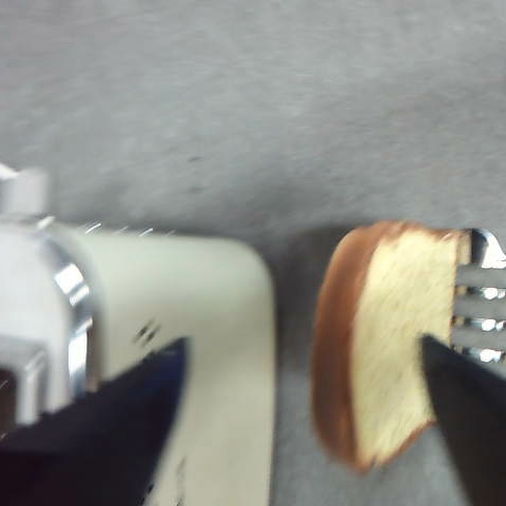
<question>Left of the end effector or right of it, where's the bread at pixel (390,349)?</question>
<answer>right</answer>
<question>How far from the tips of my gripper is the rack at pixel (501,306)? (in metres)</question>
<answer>0.201</answer>
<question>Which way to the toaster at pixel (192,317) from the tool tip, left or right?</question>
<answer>left</answer>
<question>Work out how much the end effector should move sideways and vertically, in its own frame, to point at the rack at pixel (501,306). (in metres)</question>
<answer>right by 0.121, down by 0.061</answer>
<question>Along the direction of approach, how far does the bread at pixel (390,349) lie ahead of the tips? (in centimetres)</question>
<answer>7.4</answer>
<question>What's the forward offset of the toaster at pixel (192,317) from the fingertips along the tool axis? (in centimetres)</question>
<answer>10.4</answer>
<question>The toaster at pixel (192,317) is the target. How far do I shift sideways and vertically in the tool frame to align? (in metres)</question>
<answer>left by 0.057, down by 0.045</answer>
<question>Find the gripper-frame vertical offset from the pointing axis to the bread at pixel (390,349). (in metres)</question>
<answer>down by 0.045</answer>
